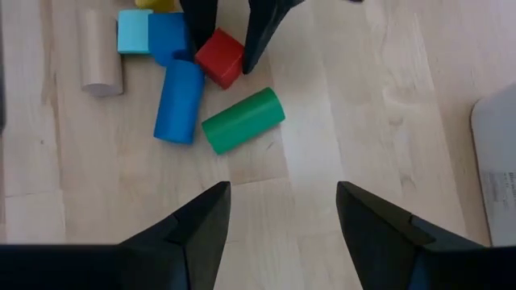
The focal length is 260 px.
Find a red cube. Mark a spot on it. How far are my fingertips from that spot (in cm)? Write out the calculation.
Where the fingertips would meet: at (285, 190), depth ≈ 10.9 cm
Red cube: at (219, 55), depth ≈ 20.3 cm
Ahead = object depth − fingertip depth = 20.3 − 10.9 = 9.4 cm
Right of the fingertips ≈ -4.2 cm
Down from the fingertips ≈ -8.9 cm
Distance = √(ahead² + right² + down²) = √(9.4² + (-4.2)² + (-8.9)²) = 13.6 cm
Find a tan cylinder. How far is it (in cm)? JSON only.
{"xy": [101, 63], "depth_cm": 20.1}
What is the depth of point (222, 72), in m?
0.202
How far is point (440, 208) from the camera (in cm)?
21.8
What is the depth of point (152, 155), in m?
0.220
